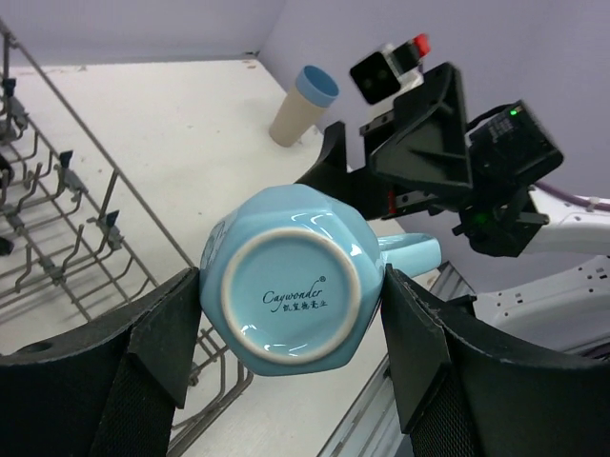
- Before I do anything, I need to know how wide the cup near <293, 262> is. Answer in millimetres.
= 63
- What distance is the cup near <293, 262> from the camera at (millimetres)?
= 124
